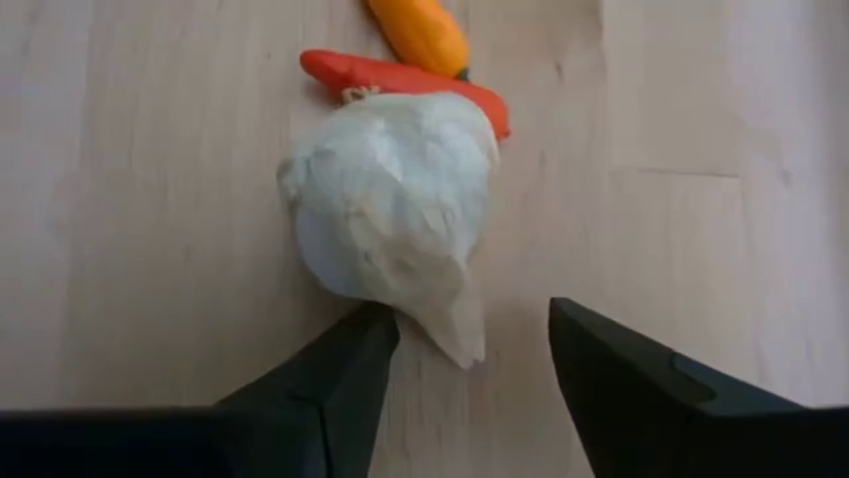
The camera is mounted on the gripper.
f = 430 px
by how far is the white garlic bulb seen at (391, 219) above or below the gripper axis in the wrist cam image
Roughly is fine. up 0.03 m
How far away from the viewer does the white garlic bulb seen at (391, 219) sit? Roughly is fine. 0.07 m
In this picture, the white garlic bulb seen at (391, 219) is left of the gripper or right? left
